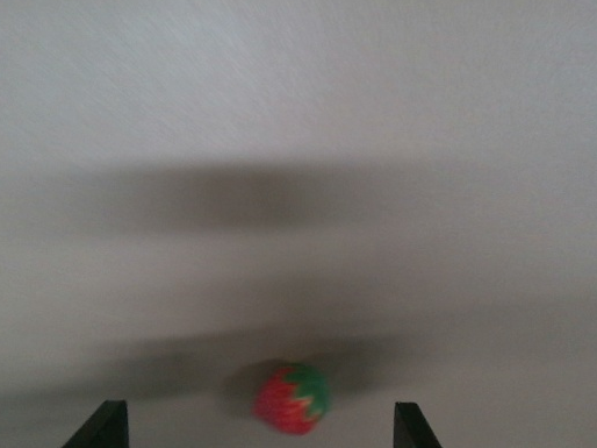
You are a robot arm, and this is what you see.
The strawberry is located 3.7 cm from the end effector's fingertips.
